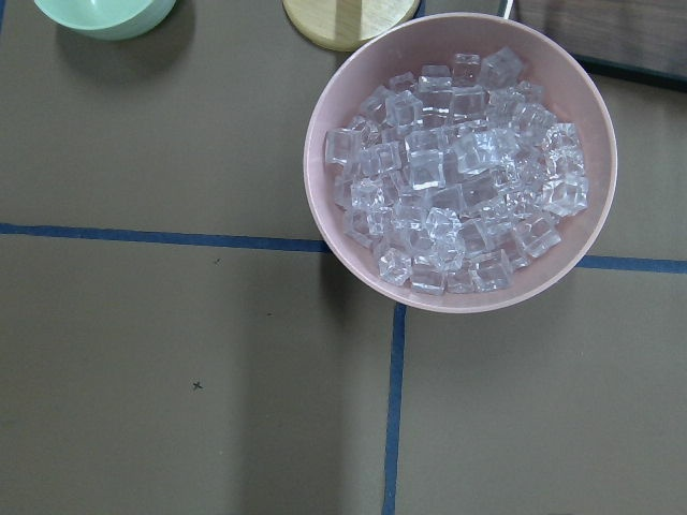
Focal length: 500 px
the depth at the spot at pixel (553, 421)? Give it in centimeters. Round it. The camera is 39 cm from the spot at pixel (553, 421).
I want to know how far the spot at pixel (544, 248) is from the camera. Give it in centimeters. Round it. 35 cm or so.
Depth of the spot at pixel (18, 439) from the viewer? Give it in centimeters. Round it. About 43 cm from the camera.
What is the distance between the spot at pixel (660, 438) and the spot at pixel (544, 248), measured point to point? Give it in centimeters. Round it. Roughly 18 cm in a straight line.
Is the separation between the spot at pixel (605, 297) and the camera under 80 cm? yes
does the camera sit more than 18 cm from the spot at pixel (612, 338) yes
